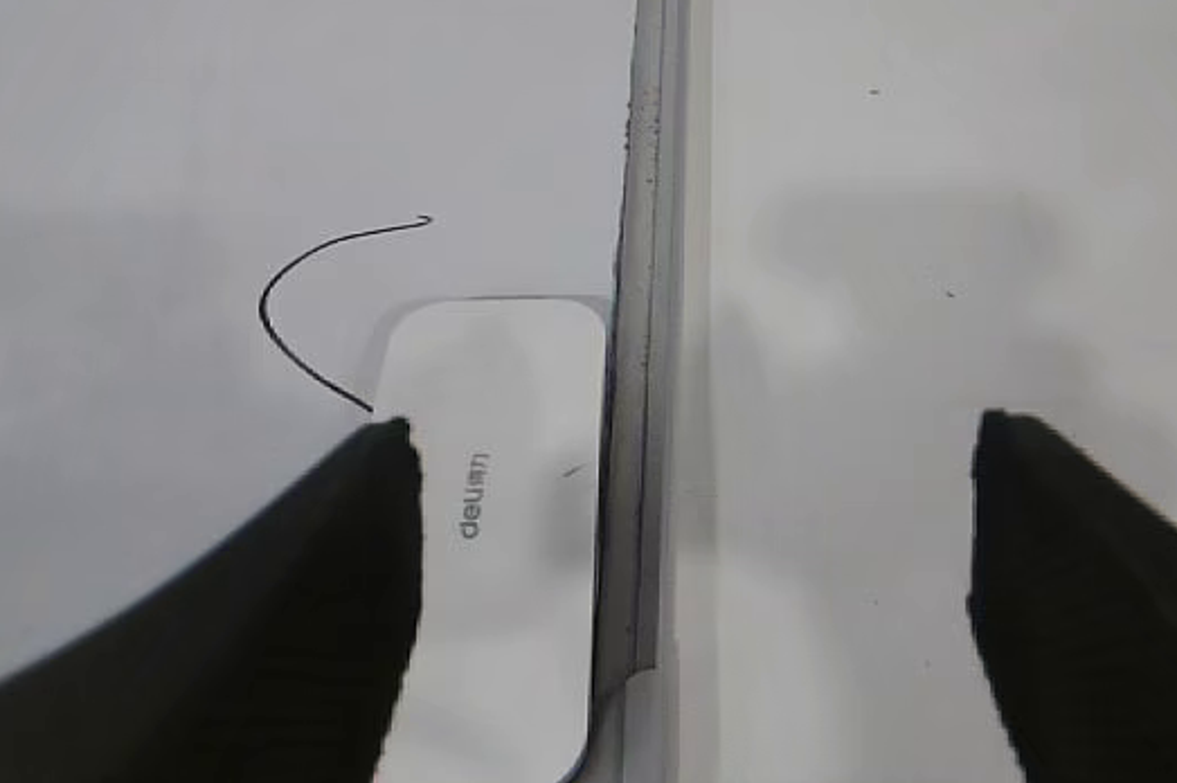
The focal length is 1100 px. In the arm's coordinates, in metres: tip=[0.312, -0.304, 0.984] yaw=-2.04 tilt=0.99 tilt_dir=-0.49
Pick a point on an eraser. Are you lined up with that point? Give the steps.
Eraser: pixel (507, 536)
Where the gripper would land if it went straight down: (665, 749)
Gap right in the image ≈ -0.039 m
Gap up in the image ≈ 0.045 m
Image right, in the arm's axes = (cos(yaw), sin(yaw)) = (cos(-2.04), sin(-2.04)) = (-0.452, -0.892)
Image up, in the arm's axes = (-sin(yaw), cos(yaw)) = (0.892, -0.452)
Move = gap right × image right + gap up × image up = -0.039 × (-0.452, -0.892) + 0.045 × (0.892, -0.452) = (0.058, 0.014) m
New position = tip + move = (0.312, -0.304) + (0.058, 0.014) = (0.370, -0.290) m
Distance to move = √(0.058² + 0.014²) = 0.060 m
Lined up (within 0.02 m)? 0.060 ≥ 0.02, so no
